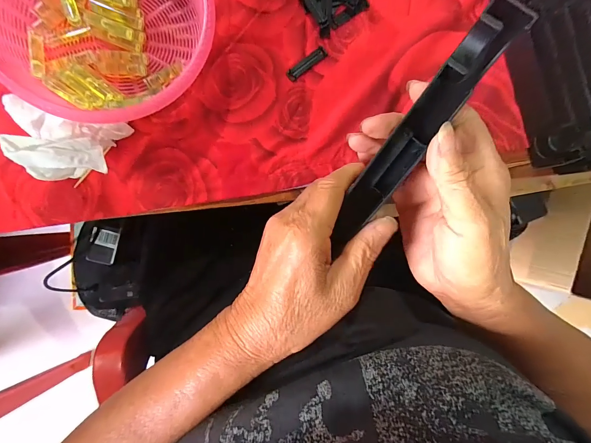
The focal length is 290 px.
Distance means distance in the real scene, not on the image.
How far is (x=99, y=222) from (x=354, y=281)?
1.887ft

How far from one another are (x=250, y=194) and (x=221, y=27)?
0.512 ft

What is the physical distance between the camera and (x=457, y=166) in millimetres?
169

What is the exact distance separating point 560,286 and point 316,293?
2.646 ft

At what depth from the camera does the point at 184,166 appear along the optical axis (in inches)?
10.73

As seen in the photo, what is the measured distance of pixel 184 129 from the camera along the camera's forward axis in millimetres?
270

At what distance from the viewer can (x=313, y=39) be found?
29.0 centimetres

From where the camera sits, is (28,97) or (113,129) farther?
(113,129)

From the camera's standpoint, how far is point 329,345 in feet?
0.706

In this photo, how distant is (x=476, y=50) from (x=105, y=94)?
0.924ft

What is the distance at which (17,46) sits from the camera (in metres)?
0.235

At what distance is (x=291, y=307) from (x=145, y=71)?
0.242 metres

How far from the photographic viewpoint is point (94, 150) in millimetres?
229

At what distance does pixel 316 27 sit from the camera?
11.34 inches

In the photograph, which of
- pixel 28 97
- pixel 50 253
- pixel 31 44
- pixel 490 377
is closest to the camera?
pixel 490 377

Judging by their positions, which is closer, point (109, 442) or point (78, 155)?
point (109, 442)

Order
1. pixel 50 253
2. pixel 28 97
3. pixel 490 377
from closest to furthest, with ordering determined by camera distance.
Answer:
pixel 490 377, pixel 28 97, pixel 50 253

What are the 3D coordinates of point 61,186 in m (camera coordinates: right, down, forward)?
(-0.204, -0.030, 0.256)

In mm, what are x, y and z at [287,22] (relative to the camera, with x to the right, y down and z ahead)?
(-8, -192, 283)

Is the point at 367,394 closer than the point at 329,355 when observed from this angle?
Yes

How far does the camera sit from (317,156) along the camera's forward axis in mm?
288

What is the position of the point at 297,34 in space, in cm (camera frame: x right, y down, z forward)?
(0.2, -18.2, 28.6)

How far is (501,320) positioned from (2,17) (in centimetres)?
43.0
